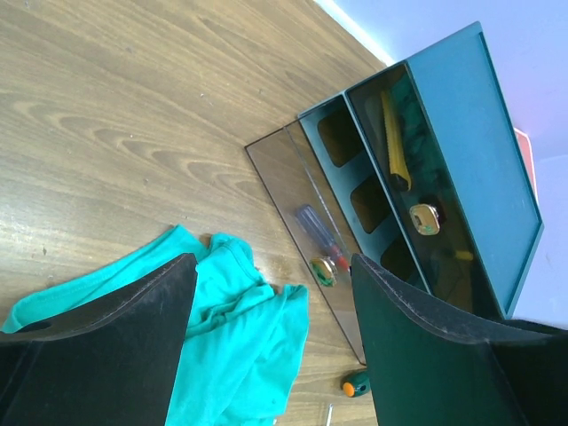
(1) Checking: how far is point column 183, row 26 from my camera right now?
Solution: 36.1 cm
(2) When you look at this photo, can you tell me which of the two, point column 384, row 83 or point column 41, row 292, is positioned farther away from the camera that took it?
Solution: Point column 384, row 83
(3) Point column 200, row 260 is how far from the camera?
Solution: 33.7 cm
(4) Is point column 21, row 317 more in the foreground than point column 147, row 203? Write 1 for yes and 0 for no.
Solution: 1
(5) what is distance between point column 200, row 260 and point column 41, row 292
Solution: 12.9 cm
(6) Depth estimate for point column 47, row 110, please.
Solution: 27.6 cm
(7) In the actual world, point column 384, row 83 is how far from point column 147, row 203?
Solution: 25.9 cm
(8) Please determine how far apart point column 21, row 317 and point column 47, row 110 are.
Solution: 16.0 cm
